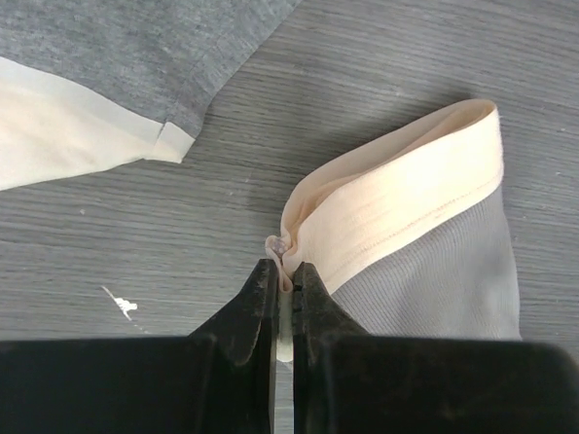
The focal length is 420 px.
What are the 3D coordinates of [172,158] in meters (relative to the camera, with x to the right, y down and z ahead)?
(-0.045, -0.023, 0.161)

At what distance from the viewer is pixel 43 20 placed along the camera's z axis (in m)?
0.140

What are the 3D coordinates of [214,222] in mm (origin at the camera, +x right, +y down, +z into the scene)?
(-35, 2, 194)

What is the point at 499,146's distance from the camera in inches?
7.43

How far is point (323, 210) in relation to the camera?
16.5 centimetres

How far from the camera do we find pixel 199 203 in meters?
0.189

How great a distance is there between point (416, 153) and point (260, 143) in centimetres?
6.6

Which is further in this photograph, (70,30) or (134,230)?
(134,230)

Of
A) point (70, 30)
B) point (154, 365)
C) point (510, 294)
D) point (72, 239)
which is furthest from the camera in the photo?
point (510, 294)

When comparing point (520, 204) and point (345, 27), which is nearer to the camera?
point (345, 27)

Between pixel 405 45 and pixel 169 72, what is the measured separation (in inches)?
3.74

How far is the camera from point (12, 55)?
0.145m

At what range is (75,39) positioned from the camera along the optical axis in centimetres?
14.5

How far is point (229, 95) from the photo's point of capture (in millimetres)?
170

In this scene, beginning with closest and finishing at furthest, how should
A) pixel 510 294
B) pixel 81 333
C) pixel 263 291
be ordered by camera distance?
pixel 263 291 → pixel 81 333 → pixel 510 294

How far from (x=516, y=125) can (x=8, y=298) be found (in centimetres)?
25.2

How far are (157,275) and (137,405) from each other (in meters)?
0.180

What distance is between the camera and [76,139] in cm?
16.1

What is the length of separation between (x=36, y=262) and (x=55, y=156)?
5.6cm

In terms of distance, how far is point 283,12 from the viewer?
0.517ft

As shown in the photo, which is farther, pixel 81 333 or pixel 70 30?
pixel 81 333

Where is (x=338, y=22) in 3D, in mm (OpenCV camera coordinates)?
(19, -76, 164)

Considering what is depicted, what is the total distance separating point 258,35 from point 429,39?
0.071 metres
